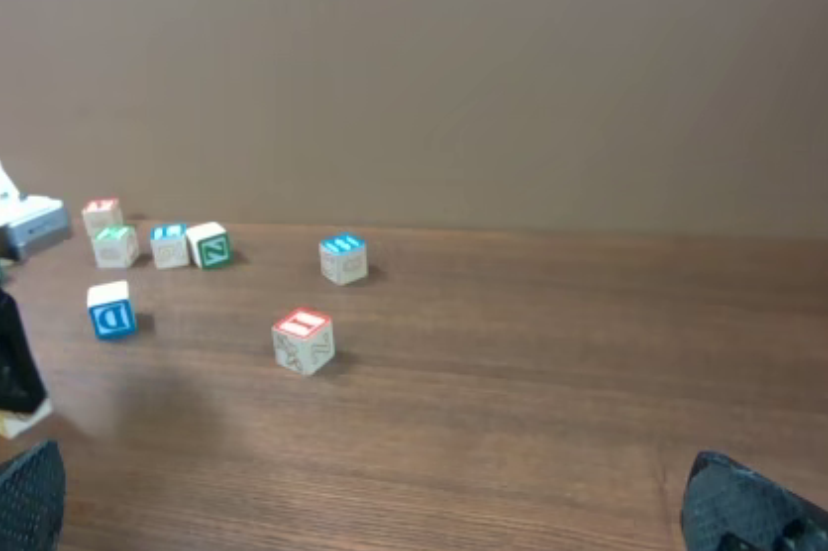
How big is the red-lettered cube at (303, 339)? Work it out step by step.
True span ≈ 4.3 cm
Opposite edges: (298, 310), (309, 374)
Span in pixels = sqrt((309 - 298)^2 + (374 - 310)^2) = 65 px
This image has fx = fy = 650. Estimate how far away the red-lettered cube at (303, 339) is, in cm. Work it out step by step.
Depth = focal length * true span / span in pixels = 650 * 4.3 / 65 = 43.0 cm
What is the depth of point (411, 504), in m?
0.321
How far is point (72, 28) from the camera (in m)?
0.620
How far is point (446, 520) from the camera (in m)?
0.311
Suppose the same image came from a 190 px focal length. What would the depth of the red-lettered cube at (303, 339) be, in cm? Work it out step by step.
Depth = focal length * true span / span in pixels = 190 * 4.3 / 65 = 12.6 cm
